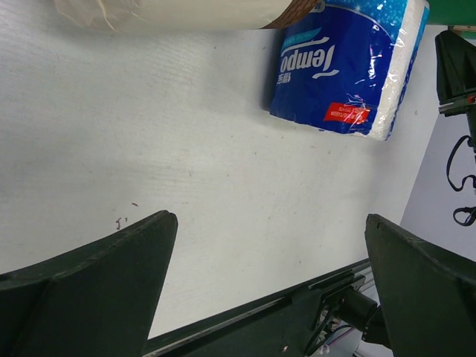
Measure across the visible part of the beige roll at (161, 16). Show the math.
Physical size ~ 11.3 cm
Edge pixels: (66, 16), (303, 16)
Size in the image = 303 - 66 = 237 px
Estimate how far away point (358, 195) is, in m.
0.537
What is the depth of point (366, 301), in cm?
59.4
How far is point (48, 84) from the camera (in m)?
0.162
